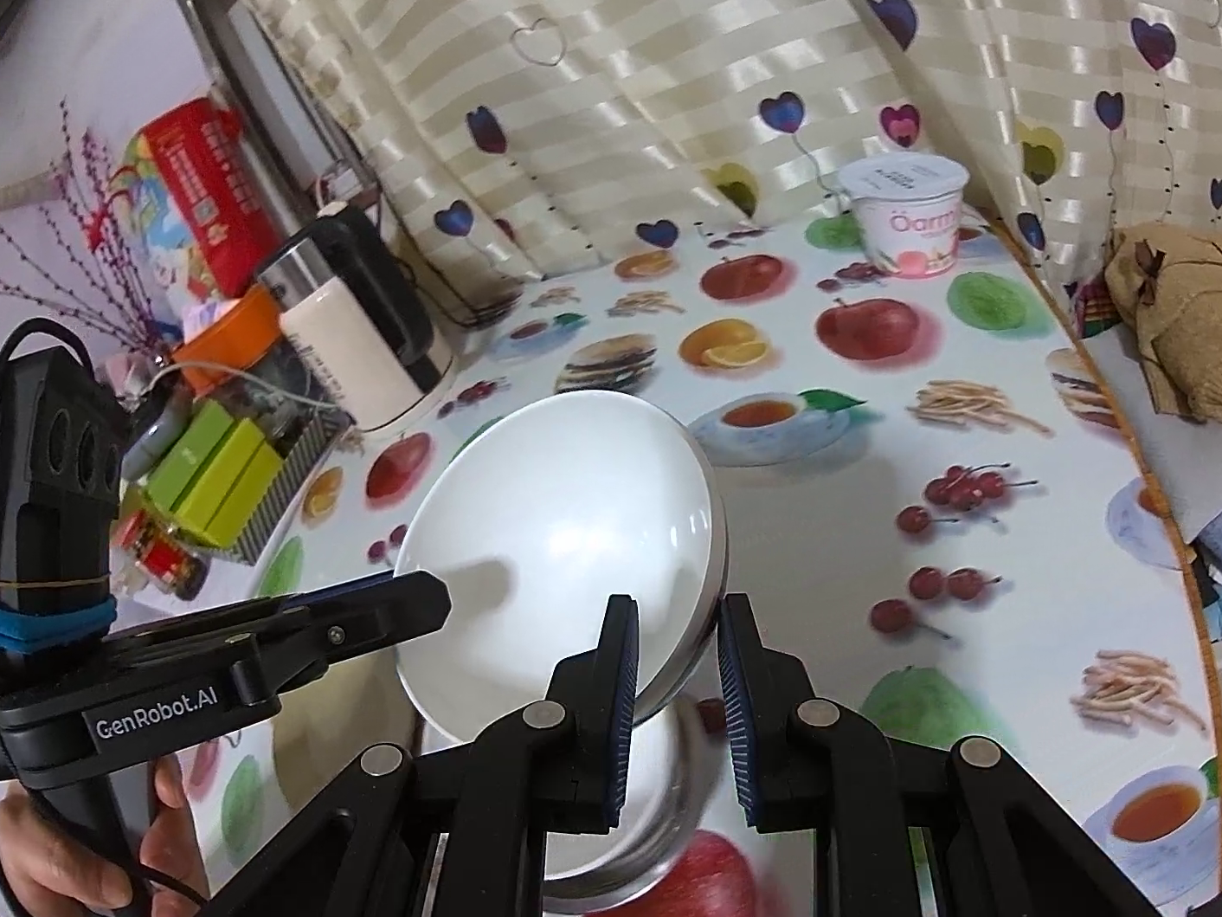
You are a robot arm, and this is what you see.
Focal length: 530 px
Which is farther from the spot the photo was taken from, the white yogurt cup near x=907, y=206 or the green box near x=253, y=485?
the green box

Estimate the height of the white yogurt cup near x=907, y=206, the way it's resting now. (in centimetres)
8.2 centimeters

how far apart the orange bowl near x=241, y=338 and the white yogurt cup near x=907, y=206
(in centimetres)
75.0 centimeters

